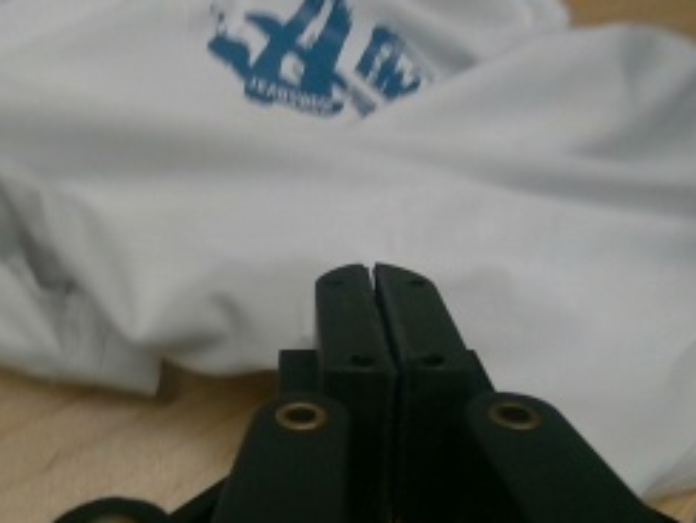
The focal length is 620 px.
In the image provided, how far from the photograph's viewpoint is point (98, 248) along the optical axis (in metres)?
0.125

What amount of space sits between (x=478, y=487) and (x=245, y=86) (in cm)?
16.3

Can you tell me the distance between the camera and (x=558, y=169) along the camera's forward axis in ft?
0.669

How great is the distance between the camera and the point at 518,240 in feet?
0.633

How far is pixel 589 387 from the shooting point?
172 mm

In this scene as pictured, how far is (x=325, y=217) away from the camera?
0.174 metres

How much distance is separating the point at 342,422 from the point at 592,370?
4.92 inches

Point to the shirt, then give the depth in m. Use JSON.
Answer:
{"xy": [271, 180], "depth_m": 0.176}

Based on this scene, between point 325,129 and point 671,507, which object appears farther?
point 325,129

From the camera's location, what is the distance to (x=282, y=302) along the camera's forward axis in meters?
0.138

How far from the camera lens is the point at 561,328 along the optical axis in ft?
0.593

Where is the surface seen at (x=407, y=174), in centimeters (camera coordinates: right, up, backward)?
(1.8, 2.6, -19.0)

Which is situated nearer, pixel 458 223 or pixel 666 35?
pixel 458 223

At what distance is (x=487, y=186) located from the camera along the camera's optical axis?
198 mm

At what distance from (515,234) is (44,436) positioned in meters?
0.142

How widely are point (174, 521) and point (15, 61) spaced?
6.77 inches

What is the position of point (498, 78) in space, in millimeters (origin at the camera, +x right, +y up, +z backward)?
(50, 61, -212)

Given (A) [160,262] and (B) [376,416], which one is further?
(A) [160,262]
